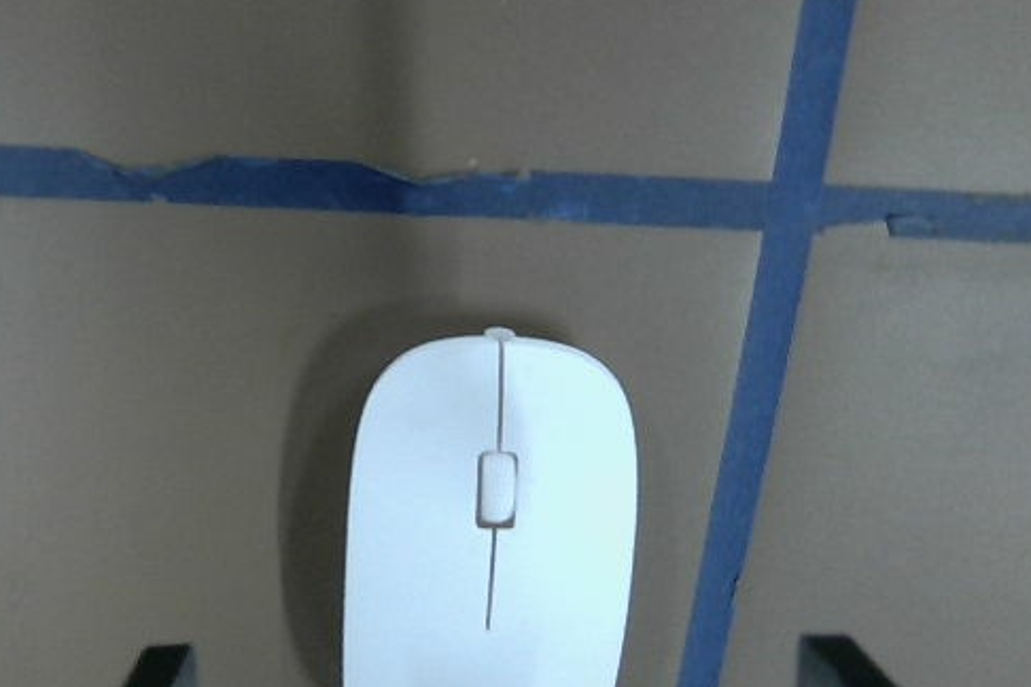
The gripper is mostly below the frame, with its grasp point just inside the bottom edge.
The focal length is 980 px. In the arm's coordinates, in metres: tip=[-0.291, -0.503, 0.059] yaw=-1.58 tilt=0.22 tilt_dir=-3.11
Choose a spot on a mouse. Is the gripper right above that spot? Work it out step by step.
Mouse: at (495, 456)
Going straight down, the gripper lands at: (480, 565)
Error right in the image ≈ 0.003 m
Error up in the image ≈ 0.023 m
Image right, in the arm's axes = (cos(yaw), sin(yaw)) = (cos(-1.58), sin(-1.58)) = (-0.009, -1.000)
Image up, in the arm's axes = (-sin(yaw), cos(yaw)) = (1.000, -0.009)
Move = error right × image right + error up × image up = 0.003 × (-0.009, -1.000) + 0.023 × (1.000, -0.009) = (0.023, -0.003) m
Goal = tip + move = (-0.291, -0.503) + (0.023, -0.003) = (-0.268, -0.506) m
Length of the move = √(0.023² + (-0.003)²) = 0.023 m
Lined up (within 0.02 m)? 0.023 ≥ 0.02, so no
